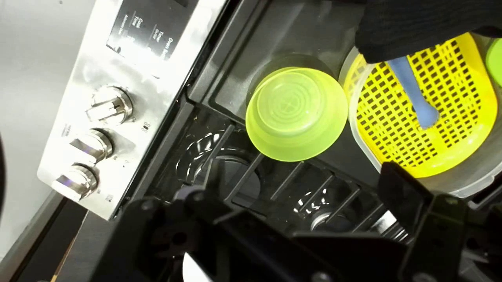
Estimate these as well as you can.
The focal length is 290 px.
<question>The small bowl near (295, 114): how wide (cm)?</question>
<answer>I'd say 11.8 cm.</answer>
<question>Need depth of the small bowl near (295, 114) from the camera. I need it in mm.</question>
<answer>About 370 mm.</answer>
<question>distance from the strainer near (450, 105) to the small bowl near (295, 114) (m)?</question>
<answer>About 0.197 m, straight-line.</answer>
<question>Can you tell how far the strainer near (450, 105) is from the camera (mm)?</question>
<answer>Roughly 366 mm from the viewpoint.</answer>
